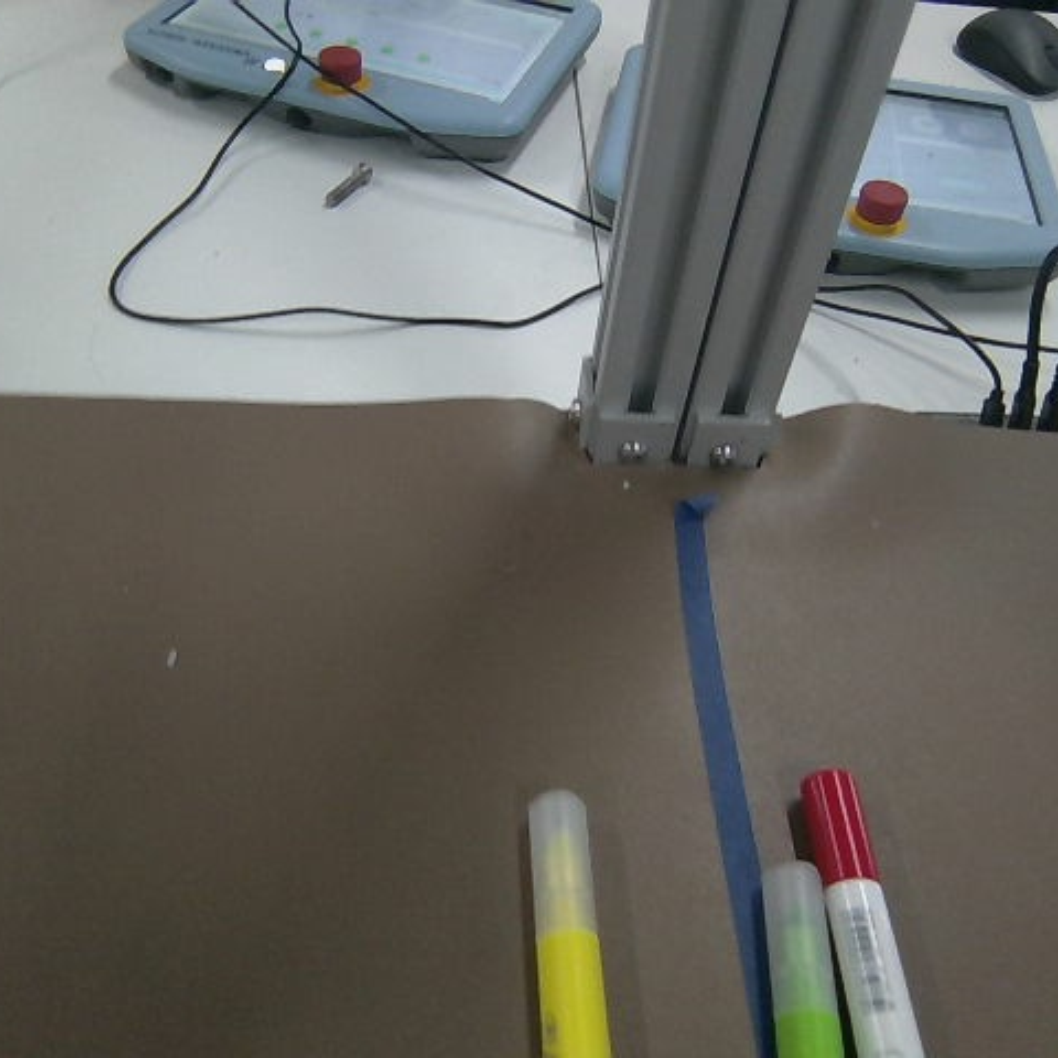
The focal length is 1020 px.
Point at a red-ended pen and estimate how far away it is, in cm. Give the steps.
Position in the image: (873, 979)
Endpoints: (830, 924), (888, 909)
Size in pixels = √((888 - 830)² + (924 - 909)²) = 60 px
Real size ≈ 1.6 cm
Distance from the camera = focal length × real size / size in pixels = 1020 × 1.6 / 60 = 27.2 cm
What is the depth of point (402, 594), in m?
0.347
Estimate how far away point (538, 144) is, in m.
0.752
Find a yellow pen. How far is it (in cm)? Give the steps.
Position in the image: (565, 915)
Endpoints: (536, 927), (593, 923)
Size in pixels = √((593 - 536)² + (927 - 923)²) = 57 px
Real size ≈ 1.5 cm
Distance from the camera = focal length × real size / size in pixels = 1020 × 1.5 / 57 = 26.8 cm
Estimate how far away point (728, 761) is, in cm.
31.2
